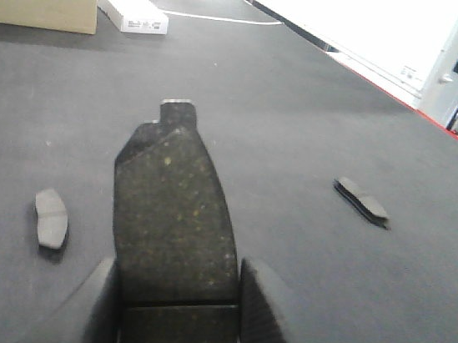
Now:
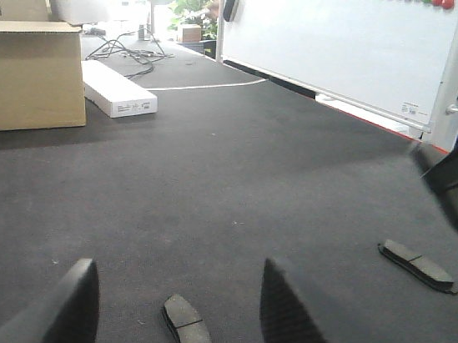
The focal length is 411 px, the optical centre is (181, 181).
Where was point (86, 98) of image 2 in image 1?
[99, 7]
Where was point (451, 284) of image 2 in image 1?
[385, 220]
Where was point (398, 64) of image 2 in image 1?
[407, 27]
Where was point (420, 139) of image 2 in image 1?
[409, 103]
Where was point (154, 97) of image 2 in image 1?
[166, 19]
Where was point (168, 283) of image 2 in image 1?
hidden
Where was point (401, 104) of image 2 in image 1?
[401, 67]
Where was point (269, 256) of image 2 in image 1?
[236, 172]
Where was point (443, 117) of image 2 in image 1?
[435, 85]
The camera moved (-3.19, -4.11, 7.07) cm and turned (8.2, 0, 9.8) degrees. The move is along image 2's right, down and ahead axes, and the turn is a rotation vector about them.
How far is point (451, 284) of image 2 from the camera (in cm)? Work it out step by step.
Match in image 1: (385, 220)
Lens distortion: small
Corrected for the turn = (385, 220) rotated by (-8.2, 0, -9.8) degrees = (397, 244)
Disparity in x = 397 − 451 = -54 px
Pixels from centre = 397 − 181 = 216 px
Depth = (focal length × move right − pixels from centre × move ahead) ÷ disparity = (411 × (-3.19) − 216 × 7.07) ÷ (-54) = (-1311.09 − 1527.12) ÷ (-54) = -2838.21 ÷ (-54) = 52.6 cm
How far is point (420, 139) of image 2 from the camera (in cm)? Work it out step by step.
Match in image 1: (409, 103)
Lens distortion: small
Corrected for the turn = (409, 103) rotated by (-8.2, 0, -9.8) degrees = (392, 126)
Disparity in x = 392 − 420 = -28 px
Pixels from centre = 392 − 181 = 211 px
Depth = (focal length × move right − pixels from centre × move ahead) ÷ disparity = (411 × (-3.19) − 211 × 7.07) ÷ (-28) = (-1311.09 − 1491.77) ÷ (-28) = -2802.86 ÷ (-28) = 100.1 cm
